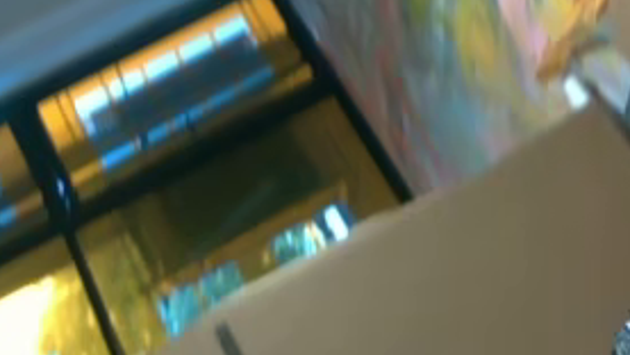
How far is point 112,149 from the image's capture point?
318.7 centimetres

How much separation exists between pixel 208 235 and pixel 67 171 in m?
0.69

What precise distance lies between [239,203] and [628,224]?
227.1 centimetres

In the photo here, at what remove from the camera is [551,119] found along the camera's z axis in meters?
1.33

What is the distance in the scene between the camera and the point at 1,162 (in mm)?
3188

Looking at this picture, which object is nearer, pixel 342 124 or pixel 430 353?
pixel 430 353

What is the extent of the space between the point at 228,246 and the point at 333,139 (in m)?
0.62

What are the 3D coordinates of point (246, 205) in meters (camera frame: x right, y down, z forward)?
(-0.292, 0.114, 3.126)

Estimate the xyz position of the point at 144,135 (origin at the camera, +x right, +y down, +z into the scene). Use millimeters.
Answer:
(-750, -185, 3189)

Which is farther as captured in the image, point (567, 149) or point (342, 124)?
point (342, 124)

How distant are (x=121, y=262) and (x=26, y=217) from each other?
18.70 inches

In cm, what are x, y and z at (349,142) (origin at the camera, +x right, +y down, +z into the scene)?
(13.7, -15.4, 315.3)

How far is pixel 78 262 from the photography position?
3098mm

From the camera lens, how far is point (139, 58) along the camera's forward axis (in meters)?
3.26

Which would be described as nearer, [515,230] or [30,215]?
[515,230]

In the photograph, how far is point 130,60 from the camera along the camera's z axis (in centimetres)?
325.9

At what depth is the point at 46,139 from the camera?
3204 mm

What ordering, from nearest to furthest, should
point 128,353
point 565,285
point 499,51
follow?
point 565,285, point 499,51, point 128,353

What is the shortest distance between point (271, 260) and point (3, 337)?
116.0 cm

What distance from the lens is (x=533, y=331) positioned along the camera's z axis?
3.152 ft

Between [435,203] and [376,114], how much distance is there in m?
1.68

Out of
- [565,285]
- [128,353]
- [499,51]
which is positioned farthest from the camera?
[128,353]

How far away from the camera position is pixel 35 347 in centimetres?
304.2
